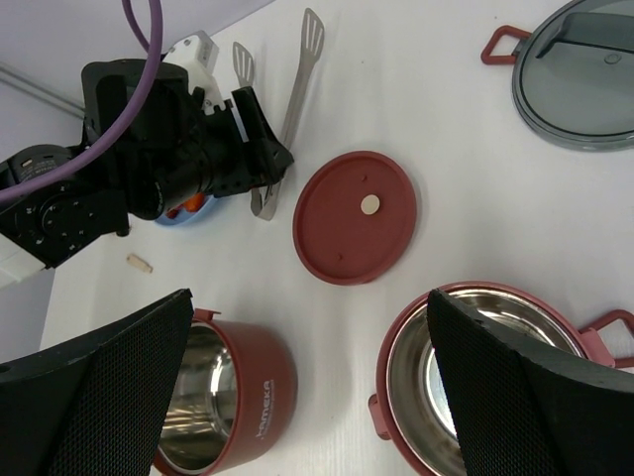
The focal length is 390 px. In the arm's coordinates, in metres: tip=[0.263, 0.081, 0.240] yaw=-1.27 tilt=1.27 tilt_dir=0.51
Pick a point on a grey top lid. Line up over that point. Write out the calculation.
Grey top lid: pixel (573, 74)
Spot straight below the gripper: (456, 338)
Offset right in the image: about 0.123 m
Offset up in the image: about 0.208 m
Image right, in the arm's axes = (cos(yaw), sin(yaw)) = (cos(-1.27), sin(-1.27)) = (0.296, -0.955)
Image up, in the arm's axes = (-sin(yaw), cos(yaw)) = (0.955, 0.296)
Move = offset right * image right + offset up * image up = 0.123 * (0.296, -0.955) + 0.208 * (0.955, 0.296) = (0.235, -0.056) m
Target = tip + move = (0.263, 0.081) + (0.235, -0.056) = (0.498, 0.025) m
Distance to move = sqrt(0.235^2 + (-0.056)^2) = 0.242 m
Lined up before moving (within 0.02 m)? 0.242 >= 0.02, so no
